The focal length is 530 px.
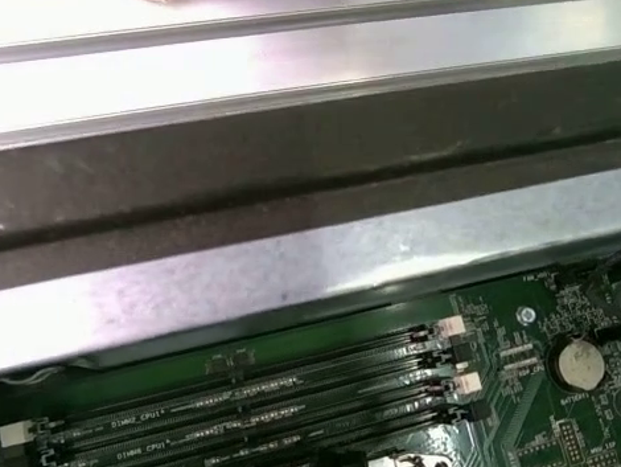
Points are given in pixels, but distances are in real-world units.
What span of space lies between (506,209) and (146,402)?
0.161m

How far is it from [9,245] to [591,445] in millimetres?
226

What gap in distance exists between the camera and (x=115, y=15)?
24.4 centimetres

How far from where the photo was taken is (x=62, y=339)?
0.043m

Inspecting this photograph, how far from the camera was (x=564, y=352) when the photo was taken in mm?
205

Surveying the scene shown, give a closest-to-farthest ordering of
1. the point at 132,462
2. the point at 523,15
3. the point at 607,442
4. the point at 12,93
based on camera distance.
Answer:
the point at 132,462, the point at 607,442, the point at 12,93, the point at 523,15

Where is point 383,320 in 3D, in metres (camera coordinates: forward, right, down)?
(0.201, 0.028, 0.034)

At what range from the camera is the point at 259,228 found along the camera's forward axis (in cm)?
4.8

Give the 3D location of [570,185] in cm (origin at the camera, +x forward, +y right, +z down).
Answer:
(5.5, 2.7, -0.5)

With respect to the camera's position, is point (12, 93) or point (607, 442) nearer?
point (607, 442)

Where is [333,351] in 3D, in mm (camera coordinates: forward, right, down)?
(194, 9, 44)

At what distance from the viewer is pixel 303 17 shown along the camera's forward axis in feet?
0.857

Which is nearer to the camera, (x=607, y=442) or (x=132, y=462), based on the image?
(x=132, y=462)

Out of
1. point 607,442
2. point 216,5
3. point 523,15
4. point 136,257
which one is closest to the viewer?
point 136,257

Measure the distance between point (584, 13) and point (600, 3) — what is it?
0.013 m

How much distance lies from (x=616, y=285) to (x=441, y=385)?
0.112m

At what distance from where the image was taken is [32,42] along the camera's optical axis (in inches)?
9.24

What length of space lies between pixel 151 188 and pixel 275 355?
15.4cm

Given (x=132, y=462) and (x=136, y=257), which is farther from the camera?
(x=132, y=462)

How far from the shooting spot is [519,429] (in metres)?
0.200

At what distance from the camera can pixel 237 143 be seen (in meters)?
0.049

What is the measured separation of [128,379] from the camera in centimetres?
18.2

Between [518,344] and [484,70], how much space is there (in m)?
0.138
